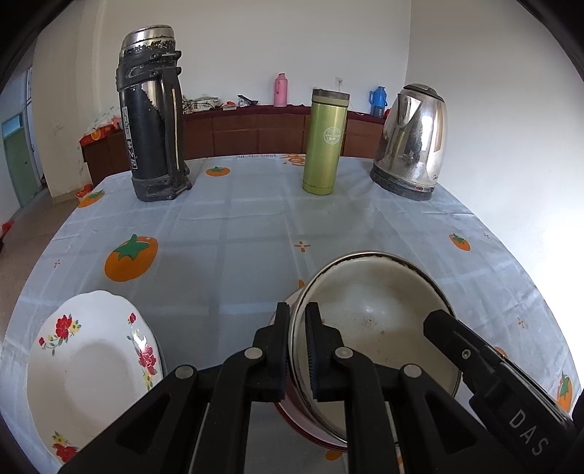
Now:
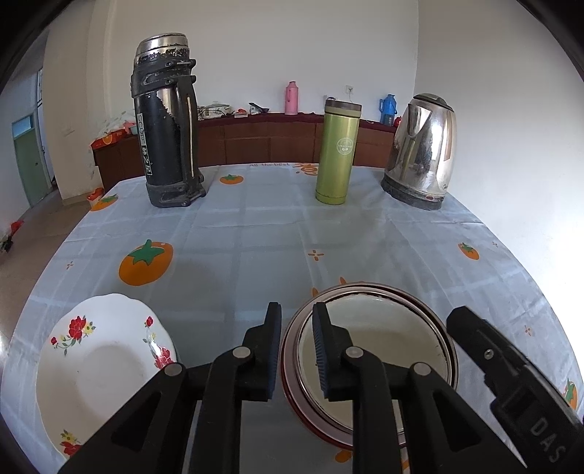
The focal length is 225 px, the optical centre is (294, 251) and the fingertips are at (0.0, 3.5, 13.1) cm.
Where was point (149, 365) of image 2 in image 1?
[134, 363]
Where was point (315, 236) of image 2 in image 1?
[302, 226]
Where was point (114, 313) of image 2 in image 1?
[99, 310]
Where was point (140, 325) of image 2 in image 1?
[123, 322]
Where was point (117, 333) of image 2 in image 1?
[102, 331]
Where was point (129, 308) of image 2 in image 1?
[113, 305]
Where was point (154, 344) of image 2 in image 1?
[137, 341]
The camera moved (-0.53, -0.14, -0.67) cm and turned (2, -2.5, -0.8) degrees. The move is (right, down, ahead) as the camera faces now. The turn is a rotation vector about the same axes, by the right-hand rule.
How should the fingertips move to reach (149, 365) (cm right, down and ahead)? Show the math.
In image 1: (134, 363)
Lens distortion: too large to triangulate
Estimated depth ~ 13.9 cm
Right of the camera ~ -12.0 cm
Down from the camera ~ 9.5 cm
Offset = (right, down, depth) - fingertips = (-12.0, 9.5, 13.9) - (0.0, 3.5, 13.1) = (-12.0, 6.0, 0.8) cm
Would closing now pinch that exact spot? no
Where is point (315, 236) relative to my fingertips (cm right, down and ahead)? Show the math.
In image 1: (302, 226)
Lens distortion: small
With the camera's turn undone = (302, 226) rotated by (-2, 2.5, 0.8) degrees = (312, 234)
Shift in x = 312 - 315 = -3 px, too small to triangulate
Estimated depth ~ 32.1 cm
Right of the camera = (x - centre x) * depth / focal length = (315 - 294) * 32.1 / 225 = 3.0 cm
Down from the camera = (y - centre y) * depth / focal length = (236 - 251) * 32.1 / 225 = -2.1 cm
Offset = (right, down, depth) - fingertips = (3.0, -2.1, 32.1) - (0.0, 3.5, 13.1) = (3.0, -5.6, 19.0) cm
Would closing now pinch that exact spot? no
